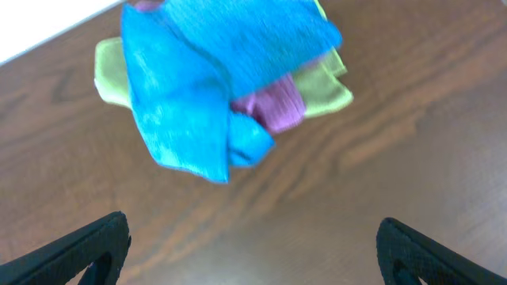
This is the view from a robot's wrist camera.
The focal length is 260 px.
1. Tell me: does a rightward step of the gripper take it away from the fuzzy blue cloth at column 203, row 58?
Yes.
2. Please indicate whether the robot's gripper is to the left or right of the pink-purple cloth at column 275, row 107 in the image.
Left.
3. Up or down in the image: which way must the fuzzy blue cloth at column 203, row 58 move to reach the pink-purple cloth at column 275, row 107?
Down.
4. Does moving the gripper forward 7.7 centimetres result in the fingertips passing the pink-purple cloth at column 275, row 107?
No.
